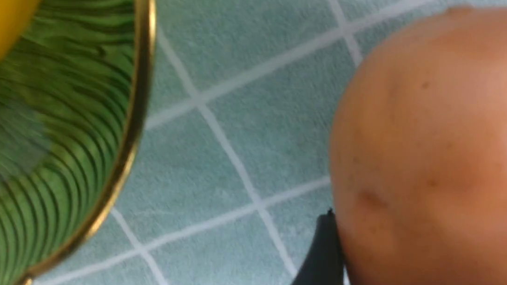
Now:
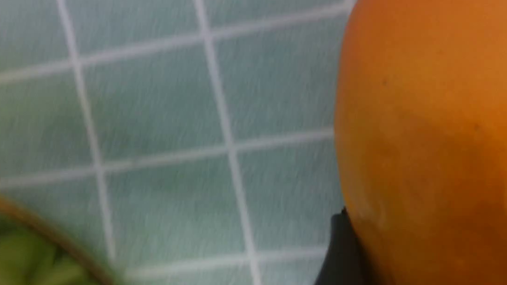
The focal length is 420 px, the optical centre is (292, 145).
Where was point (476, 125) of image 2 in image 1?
moved
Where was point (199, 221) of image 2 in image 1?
out of view
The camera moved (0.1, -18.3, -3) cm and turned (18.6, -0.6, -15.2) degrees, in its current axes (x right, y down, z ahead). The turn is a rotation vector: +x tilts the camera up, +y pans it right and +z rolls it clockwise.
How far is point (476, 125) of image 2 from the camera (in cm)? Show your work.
In image 1: it moved, so can't triangulate
Depth by eye: about 7.5 cm
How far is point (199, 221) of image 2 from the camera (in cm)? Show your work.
In image 1: out of view, so can't triangulate
Depth by eye: about 15.5 cm
